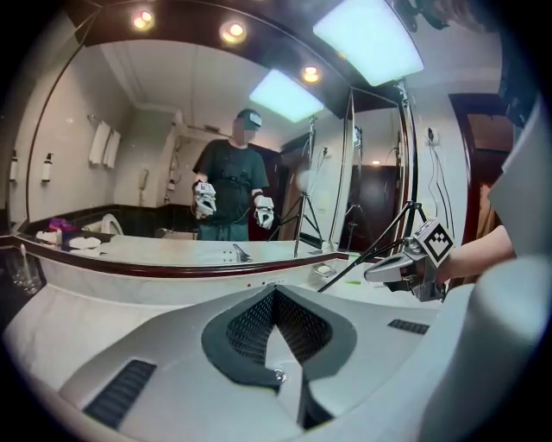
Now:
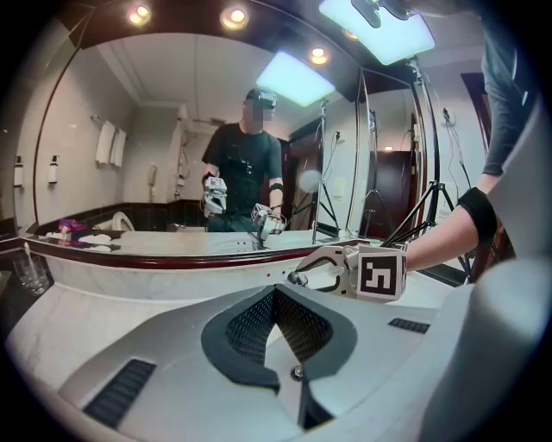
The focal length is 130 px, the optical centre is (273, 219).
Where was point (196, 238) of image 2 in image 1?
[183, 247]
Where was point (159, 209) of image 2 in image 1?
[148, 213]
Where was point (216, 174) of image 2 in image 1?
[206, 182]
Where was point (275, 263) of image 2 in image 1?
[257, 274]
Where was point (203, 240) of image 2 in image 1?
[191, 249]
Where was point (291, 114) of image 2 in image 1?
[283, 127]
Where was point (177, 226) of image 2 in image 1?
[165, 231]
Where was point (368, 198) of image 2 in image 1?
[350, 213]
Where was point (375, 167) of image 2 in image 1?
[358, 183]
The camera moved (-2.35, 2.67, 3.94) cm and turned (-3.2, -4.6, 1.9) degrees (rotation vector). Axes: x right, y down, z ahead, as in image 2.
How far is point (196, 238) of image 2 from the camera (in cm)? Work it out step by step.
Same point in image 1: (183, 247)
Lens distortion: too large to triangulate
Depth by eye ≈ 71.1 cm
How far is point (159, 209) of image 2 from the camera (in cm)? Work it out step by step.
Same point in image 1: (148, 213)
Lens distortion: too large to triangulate
Depth by eye ≈ 127.5 cm
